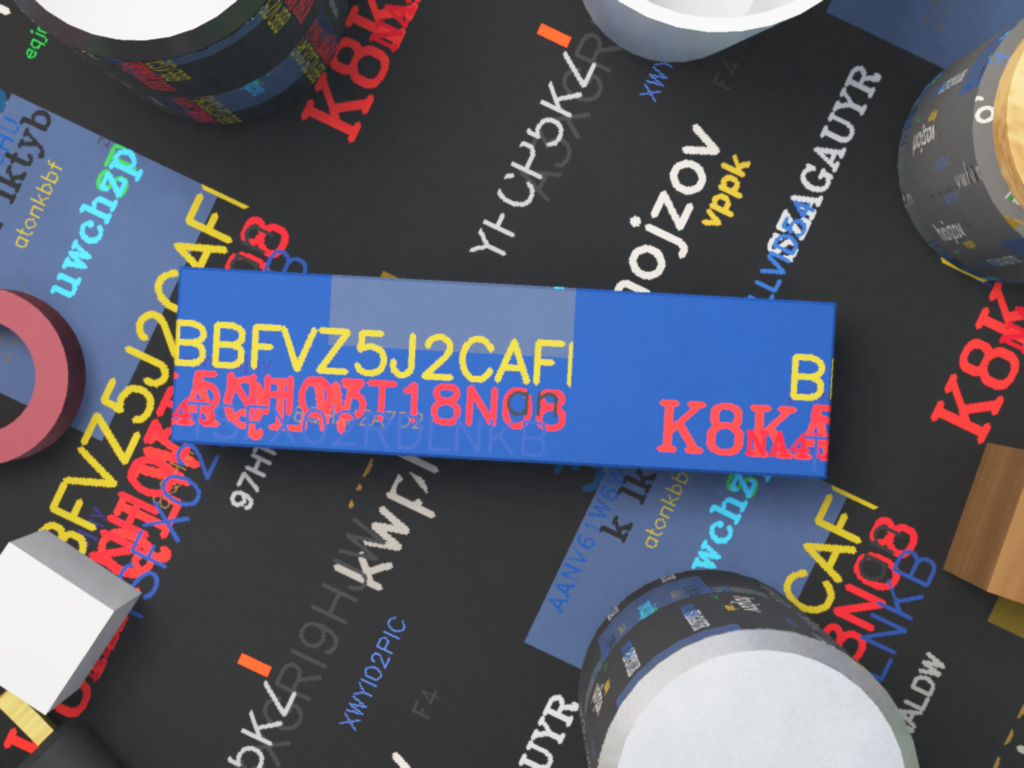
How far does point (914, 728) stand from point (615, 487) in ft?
0.369

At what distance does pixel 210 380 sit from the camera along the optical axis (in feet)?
1.433

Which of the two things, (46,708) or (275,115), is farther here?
(275,115)

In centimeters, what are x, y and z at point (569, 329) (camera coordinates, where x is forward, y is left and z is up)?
(43.6, -1.5, 1.5)

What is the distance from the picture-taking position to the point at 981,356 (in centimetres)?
47.6

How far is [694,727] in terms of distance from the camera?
0.368m

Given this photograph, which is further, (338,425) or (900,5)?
(900,5)

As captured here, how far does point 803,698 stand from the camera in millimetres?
367

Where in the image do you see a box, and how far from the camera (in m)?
[503,372], 0.437 m

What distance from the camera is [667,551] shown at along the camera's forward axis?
47.7 cm

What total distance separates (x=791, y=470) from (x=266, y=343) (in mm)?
145

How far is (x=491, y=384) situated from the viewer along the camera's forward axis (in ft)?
1.433

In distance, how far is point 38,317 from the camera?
0.457 meters

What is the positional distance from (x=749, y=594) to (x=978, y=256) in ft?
0.362

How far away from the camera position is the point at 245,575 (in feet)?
1.566

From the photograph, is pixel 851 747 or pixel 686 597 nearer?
pixel 851 747

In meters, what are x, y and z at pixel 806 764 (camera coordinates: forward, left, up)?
(0.368, -0.066, -0.086)

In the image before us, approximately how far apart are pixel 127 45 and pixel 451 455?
138mm
